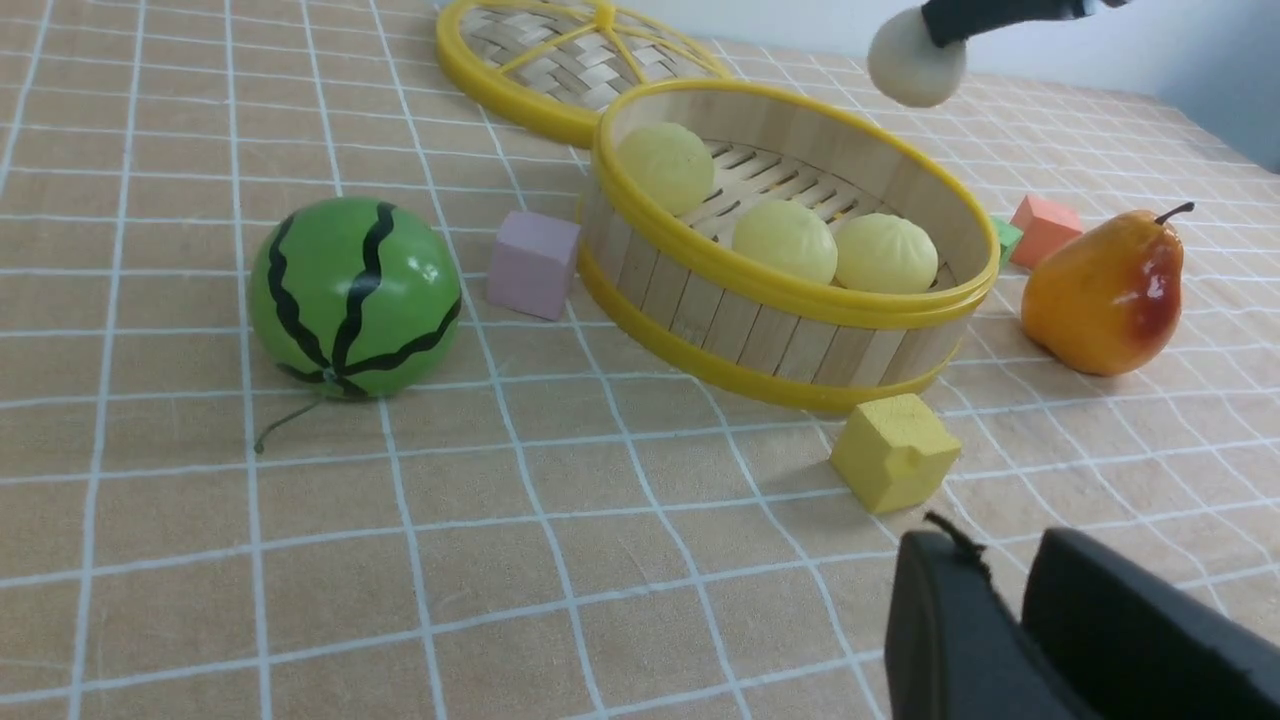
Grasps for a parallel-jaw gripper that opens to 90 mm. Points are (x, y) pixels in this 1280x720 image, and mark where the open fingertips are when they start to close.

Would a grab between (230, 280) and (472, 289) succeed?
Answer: Yes

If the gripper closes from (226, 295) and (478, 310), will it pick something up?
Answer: Yes

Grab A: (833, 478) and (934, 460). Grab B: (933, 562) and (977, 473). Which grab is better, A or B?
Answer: A

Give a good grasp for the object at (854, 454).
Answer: [[830, 423], [920, 523]]

